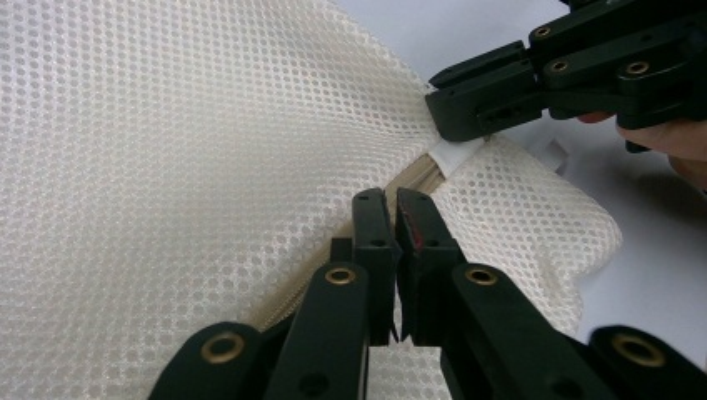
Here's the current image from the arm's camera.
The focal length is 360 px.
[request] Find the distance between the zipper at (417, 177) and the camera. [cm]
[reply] 14.0 cm
